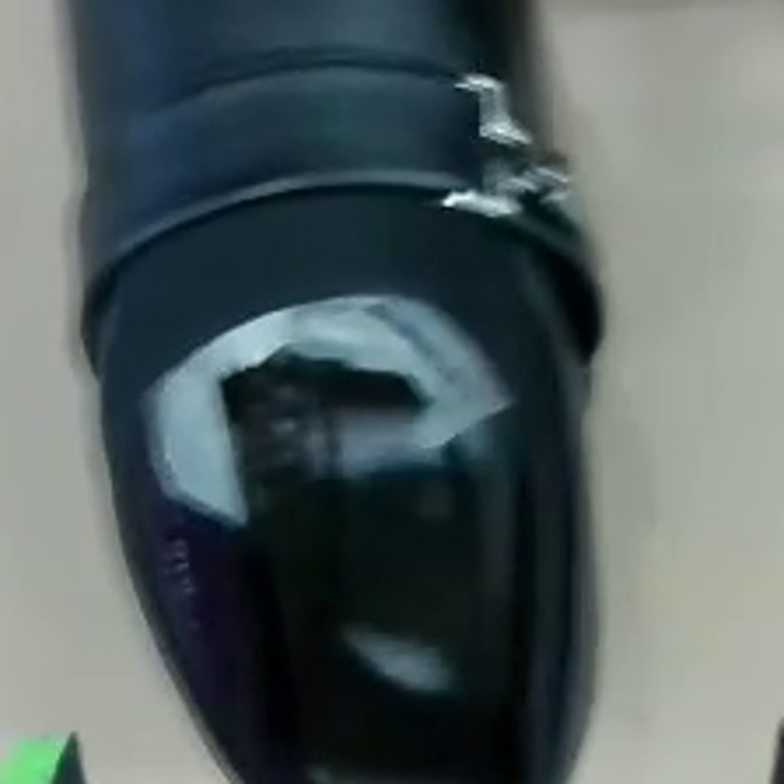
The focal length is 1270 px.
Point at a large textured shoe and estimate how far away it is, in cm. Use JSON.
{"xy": [337, 271], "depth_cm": 16.7}
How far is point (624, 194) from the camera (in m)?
0.260
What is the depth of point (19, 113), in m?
0.255
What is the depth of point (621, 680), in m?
0.283
